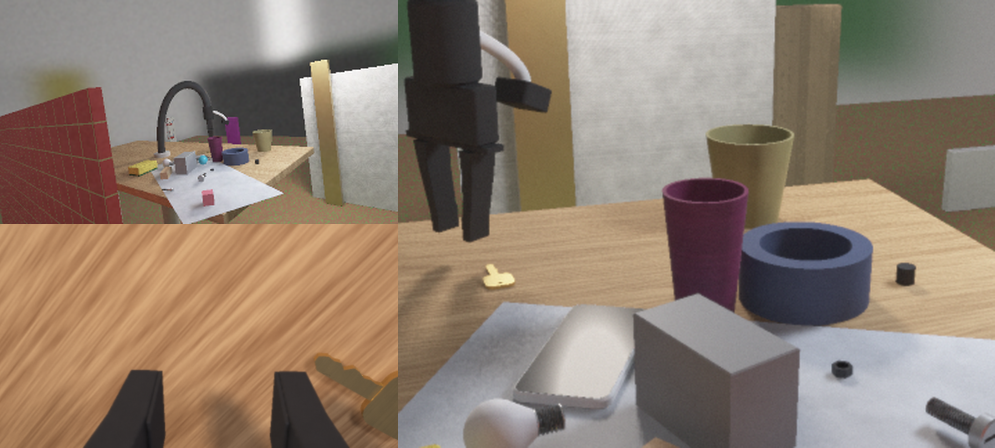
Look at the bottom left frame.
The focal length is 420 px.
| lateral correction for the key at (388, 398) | right |
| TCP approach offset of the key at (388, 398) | 2.2 centimetres |
